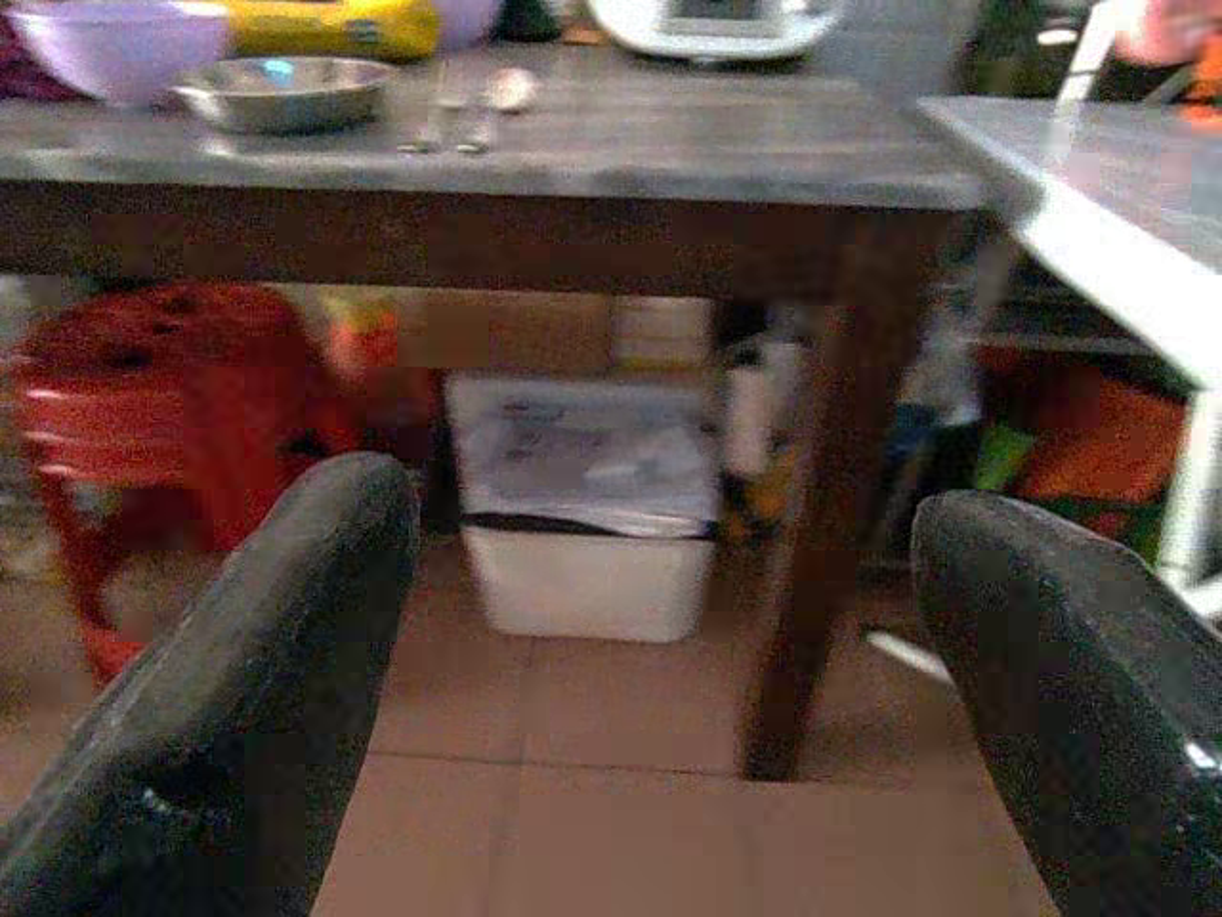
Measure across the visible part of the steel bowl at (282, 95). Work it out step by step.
Real size ≈ 13.2 cm
Opposite edges: (180, 95), (382, 95)
Size in pixels = 382 - 180 = 202 px
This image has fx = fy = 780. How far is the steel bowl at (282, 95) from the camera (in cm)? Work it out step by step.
Depth = focal length × real size / size in pixels = 780 × 13.2 / 202 = 51.0 cm
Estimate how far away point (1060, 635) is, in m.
0.072
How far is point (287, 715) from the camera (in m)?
0.064
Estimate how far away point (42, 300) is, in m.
1.104
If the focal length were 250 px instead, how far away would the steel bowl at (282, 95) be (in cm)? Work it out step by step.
Depth = focal length × real size / size in pixels = 250 × 13.2 / 202 = 16.3 cm
